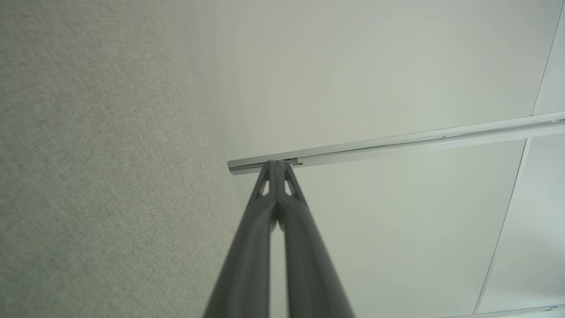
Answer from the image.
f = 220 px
Tell me how far into the scene point (452, 140) sits, measured from the camera. Round it. Write numbers in words.
Sixty-seven centimetres
Tell me how far into the scene point (178, 212) sits, measured from the camera. Round it. Write numbers in words.
Twenty-five centimetres
Tell me how far into the scene point (344, 167) sits, measured from the camera. Round it. Write numbers in words.
Seventy-five centimetres
Tell me how far into the scene point (307, 48) sits, measured from the camera. Round it. Write numbers in words.
Sixty centimetres
Tell me how far into the scene point (47, 304) sits, measured from the camera. Round it. Write numbers in words.
Twelve centimetres
Tell me how far into the scene point (442, 69) sits, measured from the camera. Round it. Write numbers in words.
Sixty centimetres
Camera-to-point (491, 52) range? Round it. Write numbers in words.
Fifty-seven centimetres
